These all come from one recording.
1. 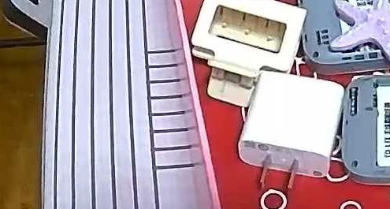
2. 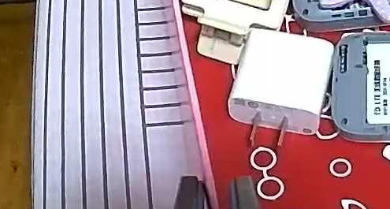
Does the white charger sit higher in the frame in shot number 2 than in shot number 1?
yes
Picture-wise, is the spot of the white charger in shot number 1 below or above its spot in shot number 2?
below
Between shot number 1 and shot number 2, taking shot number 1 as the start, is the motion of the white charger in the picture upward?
yes
